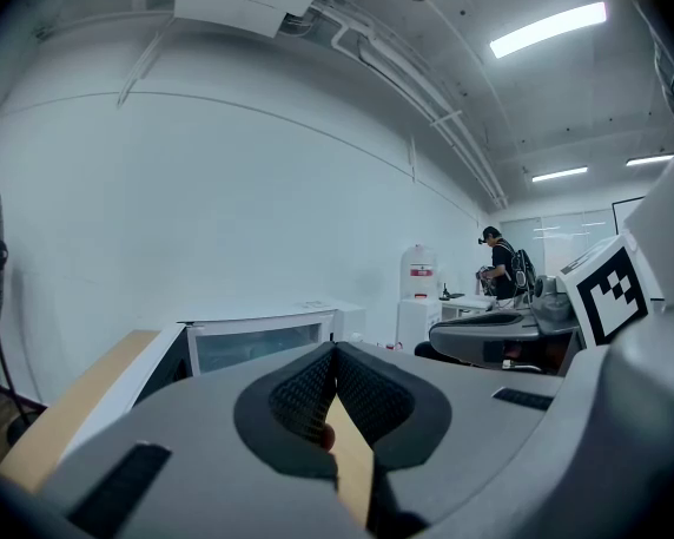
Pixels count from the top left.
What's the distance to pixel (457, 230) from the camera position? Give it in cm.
around 248.8 cm
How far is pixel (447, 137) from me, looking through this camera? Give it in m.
around 1.685 m
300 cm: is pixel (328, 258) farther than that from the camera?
no
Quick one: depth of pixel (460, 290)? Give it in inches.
around 100.3 in
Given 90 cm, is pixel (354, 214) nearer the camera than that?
no
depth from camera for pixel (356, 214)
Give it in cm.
around 128.8 cm
